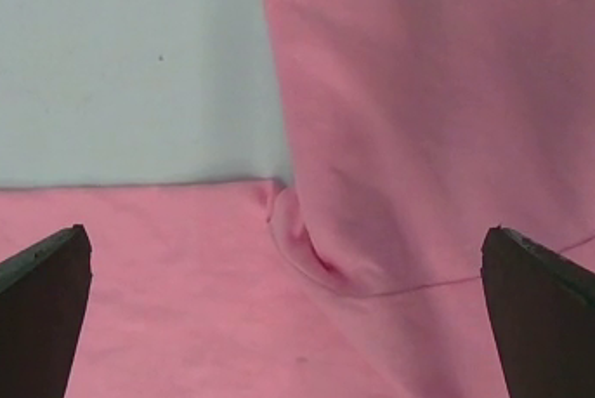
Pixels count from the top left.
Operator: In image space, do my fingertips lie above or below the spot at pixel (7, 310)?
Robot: above
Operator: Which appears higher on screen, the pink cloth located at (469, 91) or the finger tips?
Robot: the pink cloth located at (469, 91)
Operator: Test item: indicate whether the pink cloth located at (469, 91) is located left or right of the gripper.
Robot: right
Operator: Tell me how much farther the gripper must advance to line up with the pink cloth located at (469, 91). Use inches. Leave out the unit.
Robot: 3.9
